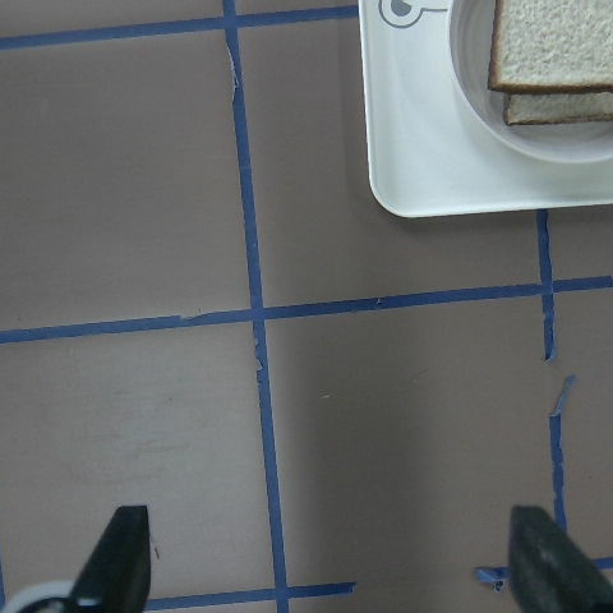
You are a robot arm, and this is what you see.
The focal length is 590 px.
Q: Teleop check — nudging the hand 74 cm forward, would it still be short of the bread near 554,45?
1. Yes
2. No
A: 2
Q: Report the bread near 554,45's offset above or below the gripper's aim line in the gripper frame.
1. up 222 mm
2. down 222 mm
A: 1
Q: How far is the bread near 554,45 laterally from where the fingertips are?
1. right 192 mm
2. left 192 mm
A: 1
